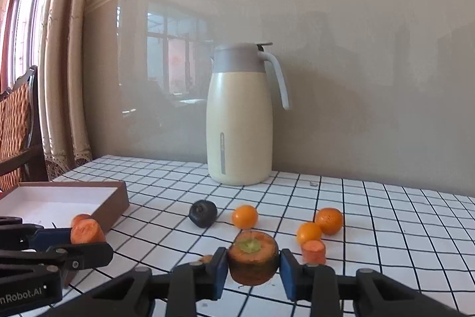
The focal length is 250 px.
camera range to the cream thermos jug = 41.7 cm.
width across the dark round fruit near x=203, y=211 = 4.1 cm.
